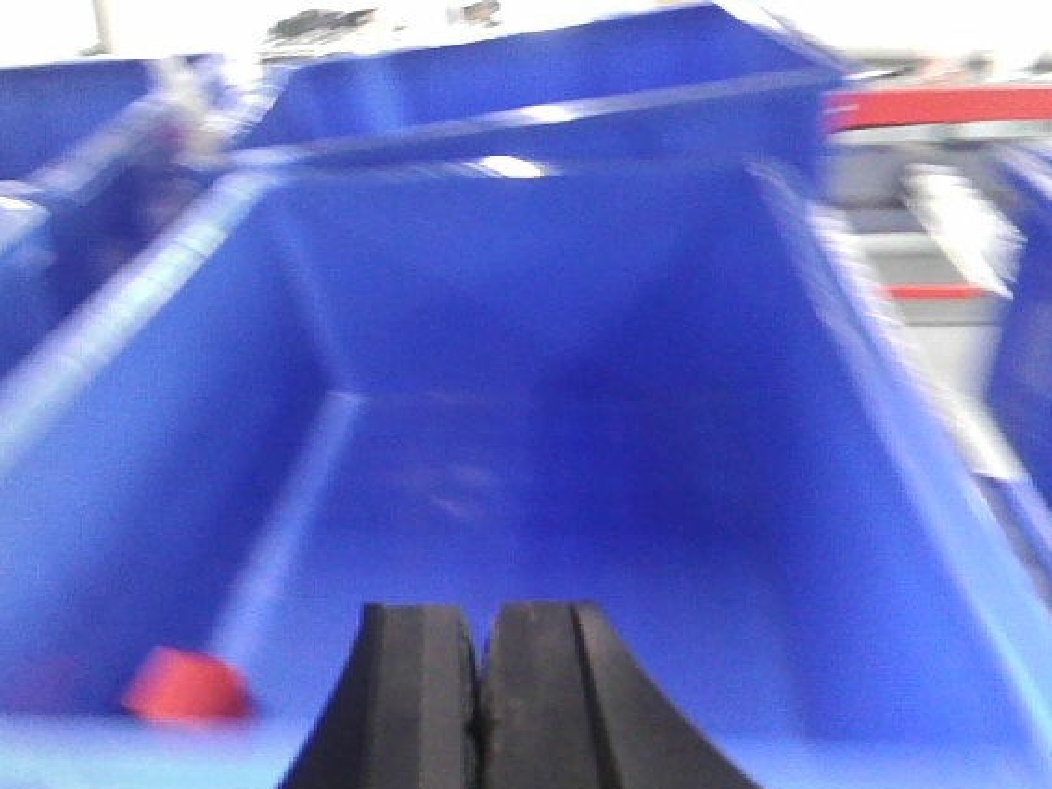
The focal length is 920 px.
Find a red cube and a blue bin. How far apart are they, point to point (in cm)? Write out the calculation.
Red cube: at (184, 687), depth ≈ 41.9 cm
Blue bin: at (624, 372), depth ≈ 66.3 cm
Difference in the image plane ≈ 28.6 cm
Depth difference = 66.3 - 41.9 = 24.4 cm
Straight-line distance = √(difference in the image plane² + depth difference²) = √(28.6² + 24.4²) = 37.6 cm
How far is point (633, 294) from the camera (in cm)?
63.0
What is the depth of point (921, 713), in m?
0.292
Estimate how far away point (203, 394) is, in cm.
52.3
